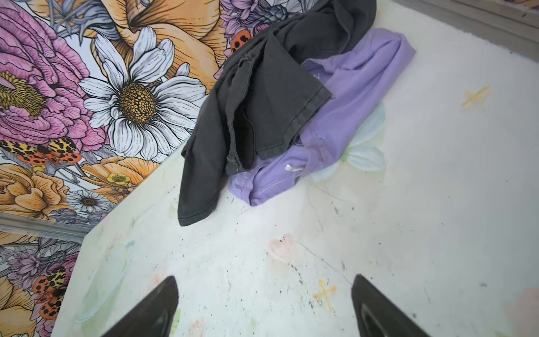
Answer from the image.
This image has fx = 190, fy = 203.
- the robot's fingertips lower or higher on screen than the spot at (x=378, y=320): Higher
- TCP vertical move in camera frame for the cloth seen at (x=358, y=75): Up
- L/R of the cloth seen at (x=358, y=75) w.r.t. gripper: Right
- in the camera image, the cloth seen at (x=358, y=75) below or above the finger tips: Above
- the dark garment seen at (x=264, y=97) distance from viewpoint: 0.266 m
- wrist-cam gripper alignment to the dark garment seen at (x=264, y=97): Right 0.004 m, up 0.063 m
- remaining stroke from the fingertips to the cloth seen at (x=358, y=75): 0.188 m
